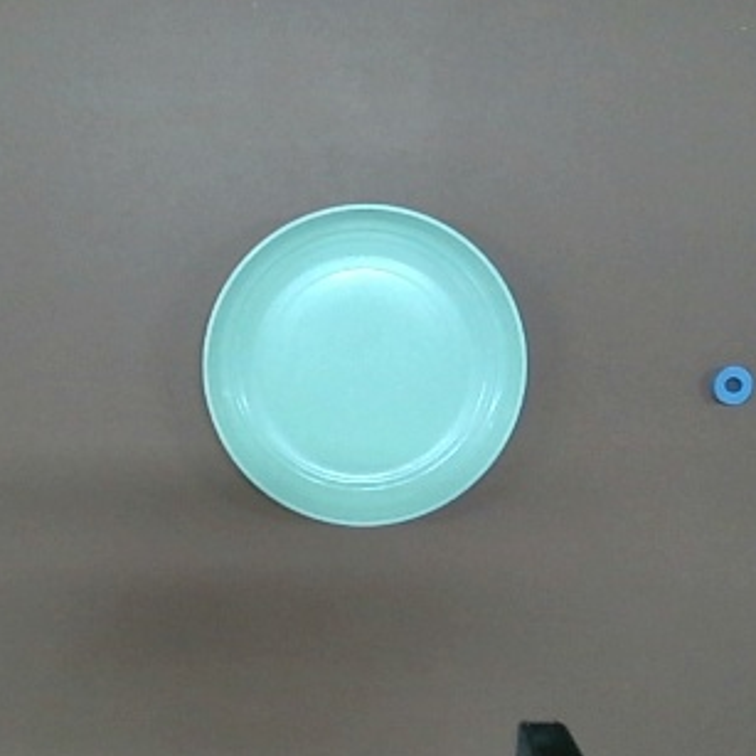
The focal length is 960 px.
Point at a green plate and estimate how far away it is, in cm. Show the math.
Location: (363, 365)
Edge pixels: (203, 365), (525, 365)
Span in the image = 525 - 203 = 322 px
Actual span ≈ 19.7 cm
Distance from the camera = focal length · actual span / span in the image = 960 · 19.7 / 322 = 58.7 cm
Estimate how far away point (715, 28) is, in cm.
58.5
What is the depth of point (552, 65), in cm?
58.6
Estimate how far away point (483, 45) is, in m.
0.584
